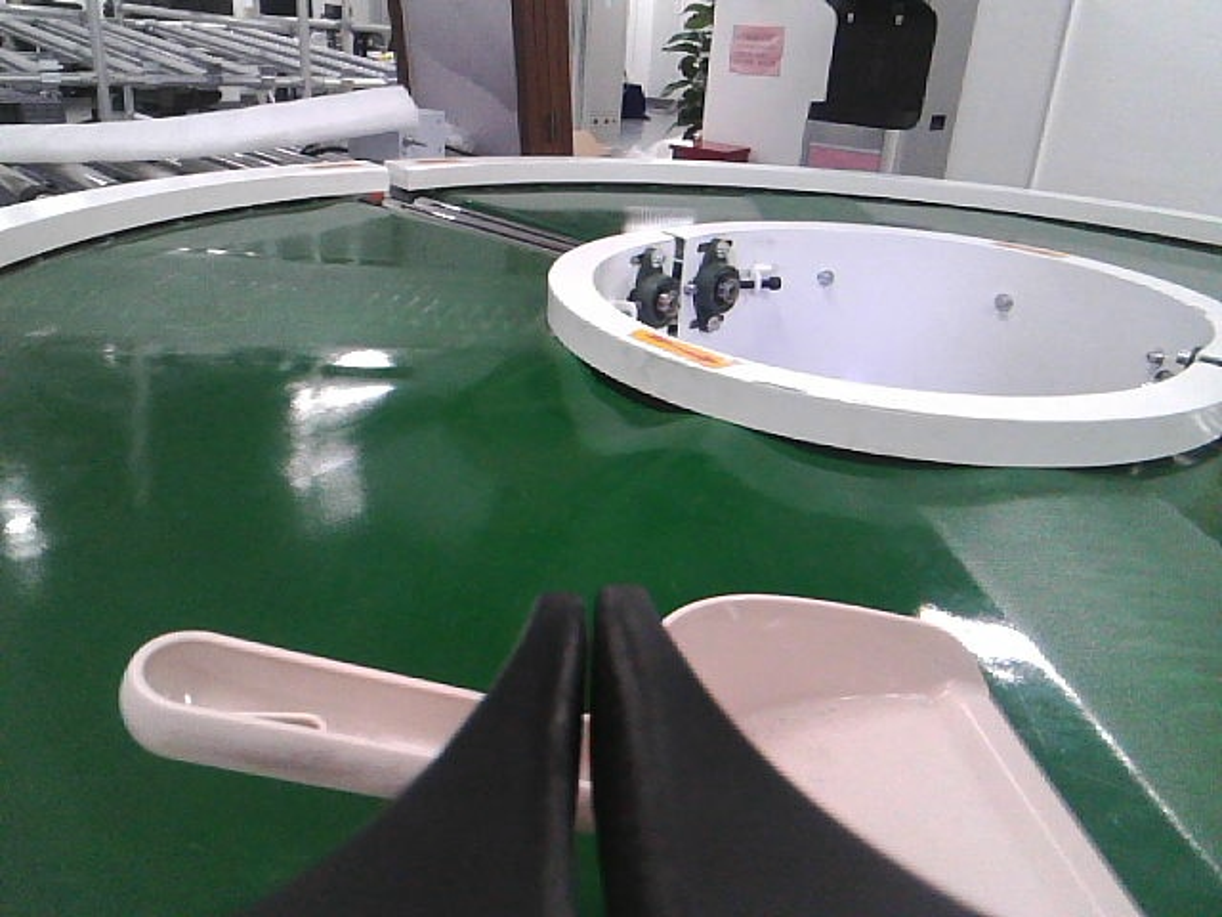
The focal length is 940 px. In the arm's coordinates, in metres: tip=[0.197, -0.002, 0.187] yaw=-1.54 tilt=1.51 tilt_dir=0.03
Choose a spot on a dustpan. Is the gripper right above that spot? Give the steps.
Dustpan: pixel (841, 744)
Where the gripper would land: (579, 833)
Error right in the picture ≈ 0.104 m
Error up in the picture ≈ 0.165 m
Picture right, in the arm's axes = (cos(yaw), sin(yaw)) = (cos(-1.54), sin(-1.54)) = (0.031, -1.000)
Picture up, in the arm's axes = (-sin(yaw), cos(yaw)) = (1.000, 0.031)
Move = error right × picture right + error up × picture up = 0.104 × (0.031, -1.000) + 0.165 × (1.000, 0.031) = (0.168, -0.099) m
Target = tip + move = (0.197, -0.002) + (0.168, -0.099) = (0.365, -0.101) m
Length of the move = √(0.168² + (-0.099)²) = 0.195 m
Lined up (within 0.02 m)? 0.195 ≥ 0.02, so no
